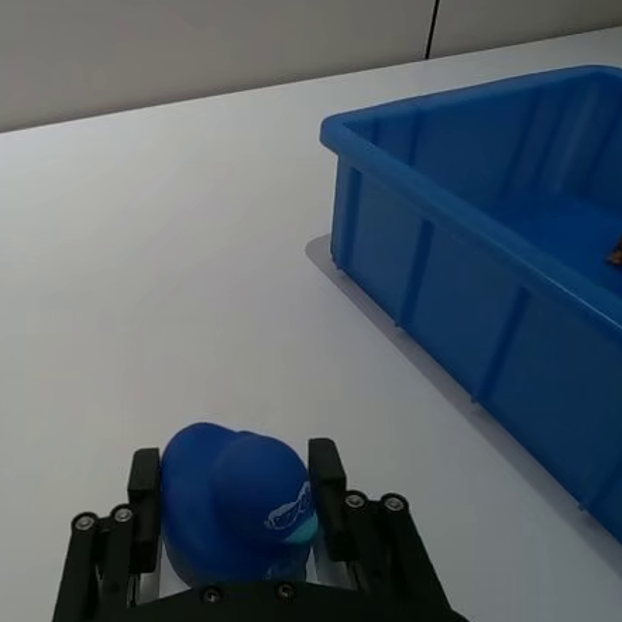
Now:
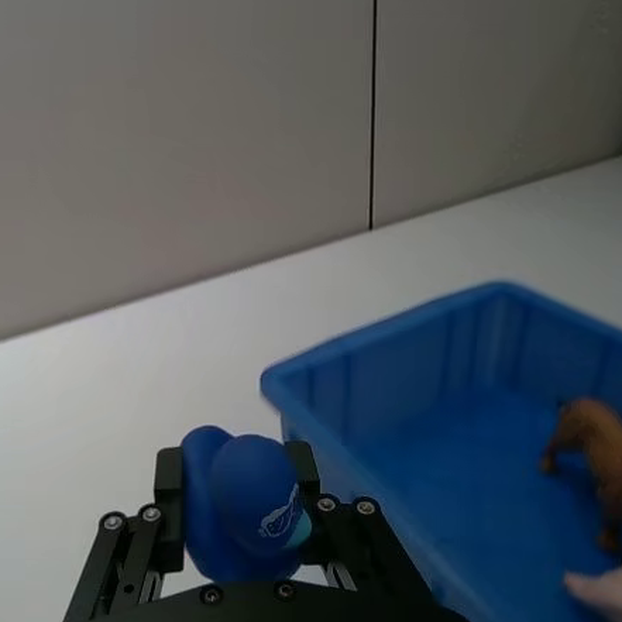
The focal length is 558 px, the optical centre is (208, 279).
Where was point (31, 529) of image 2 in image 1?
[56, 277]
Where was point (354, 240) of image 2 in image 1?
[409, 65]
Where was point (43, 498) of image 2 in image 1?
[68, 254]
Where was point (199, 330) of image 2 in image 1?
[237, 130]
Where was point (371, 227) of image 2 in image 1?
[428, 57]
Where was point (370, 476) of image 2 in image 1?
[452, 200]
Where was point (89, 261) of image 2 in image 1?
[121, 49]
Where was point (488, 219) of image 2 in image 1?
[561, 56]
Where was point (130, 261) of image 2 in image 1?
[165, 56]
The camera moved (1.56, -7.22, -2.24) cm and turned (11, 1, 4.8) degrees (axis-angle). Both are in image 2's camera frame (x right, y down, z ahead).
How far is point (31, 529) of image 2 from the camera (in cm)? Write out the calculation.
In image 1: (56, 277)
Lens distortion: small
Without the rotation = (56, 277) rotated by (-11, -1, -4.8) degrees = (47, 399)
Disparity in y = 399 - 529 = -130 px
Pixels from centre = 399 - 279 = 120 px
Depth = (focal length * move down - pixels from centre * move ahead) / disparity = (558 * (-7.22) - 120 * (-2.24)) / (-130) = (-4028.76 - (-268.8)) / (-130) = -3759.96 / (-130) = 28.9 cm
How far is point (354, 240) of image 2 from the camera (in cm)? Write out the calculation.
In image 1: (409, 65)
Lens distortion: small
Without the rotation = (409, 65) rotated by (-11, -1, -4.8) degrees = (374, 167)
Disparity in y = 167 - 240 = -73 px
Pixels from centre = 167 - 279 = -112 px
Depth = (focal length * move down - pixels from centre * move ahead) / disparity = (558 * (-7.22) - (-112) * (-2.24)) / (-73) = (-4028.76 - 250.88) / (-73) = -4279.64 / (-73) = 58.6 cm
